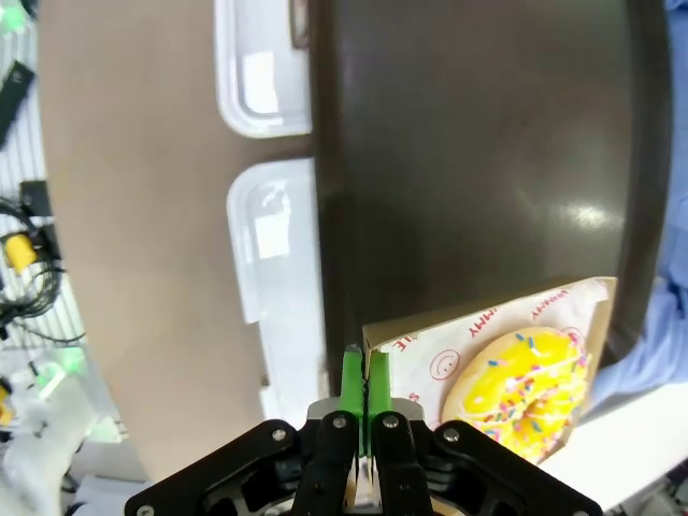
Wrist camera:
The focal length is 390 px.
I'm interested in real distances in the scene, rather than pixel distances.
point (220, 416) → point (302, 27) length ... 517 millimetres
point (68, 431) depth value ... 518 millimetres
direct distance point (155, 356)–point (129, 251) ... 149 millimetres
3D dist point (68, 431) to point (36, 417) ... 66 millimetres
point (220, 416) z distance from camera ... 519 millimetres
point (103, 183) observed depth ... 386 millimetres
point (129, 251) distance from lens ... 419 millimetres
